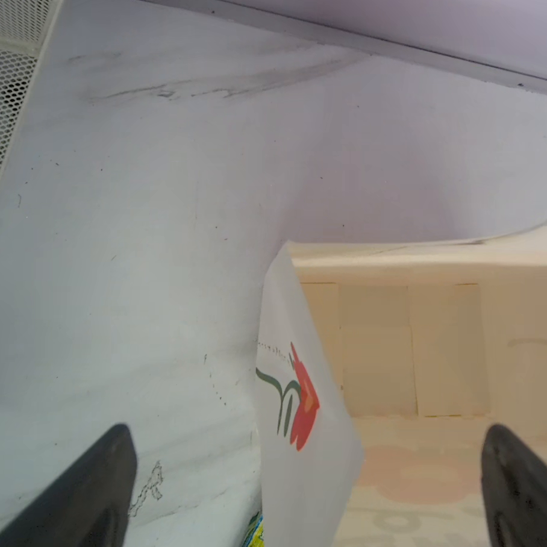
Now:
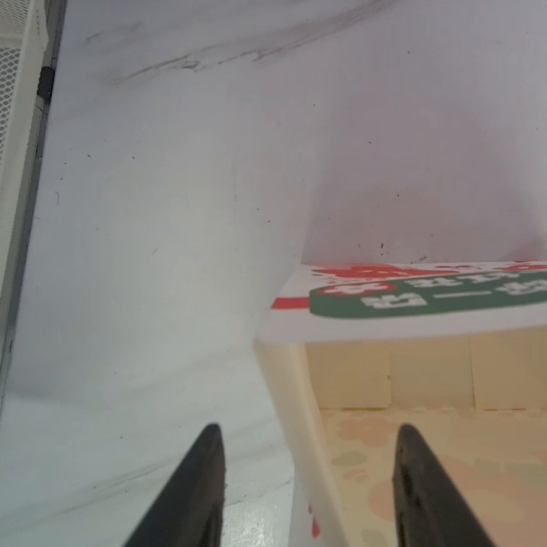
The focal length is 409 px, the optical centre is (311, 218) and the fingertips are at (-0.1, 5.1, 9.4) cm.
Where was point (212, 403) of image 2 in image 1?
[154, 410]
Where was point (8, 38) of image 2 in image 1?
[13, 43]
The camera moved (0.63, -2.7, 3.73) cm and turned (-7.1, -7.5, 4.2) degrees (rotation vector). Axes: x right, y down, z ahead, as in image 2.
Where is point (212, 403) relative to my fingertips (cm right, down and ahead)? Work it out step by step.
Match in image 1: (154, 410)
Lens distortion: small
With the camera's turn undone = (154, 410) rotated by (7.1, 7.5, -4.2) degrees = (230, 354)
Parallax in y = 354 − 403 = -49 px
Pixels from centre = 354 − 218 = 136 px
Depth = (focal length × move down − pixels from centre × move ahead) ÷ parallax = (409 × (-2.7) − 136 × 3.73) ÷ (-49) = (-1104.3 − 507.28) ÷ (-49) = -1611.58 ÷ (-49) = 32.9 cm
Right of the camera ≈ -8.0 cm
Down from the camera ≈ 13.9 cm
Offset = (right, down, depth) − fingertips = (-8.0, 13.9, 32.9) − (-0.1, 5.1, 9.4) = (-7.9, 8.8, 23.5) cm
Between the fingers? no
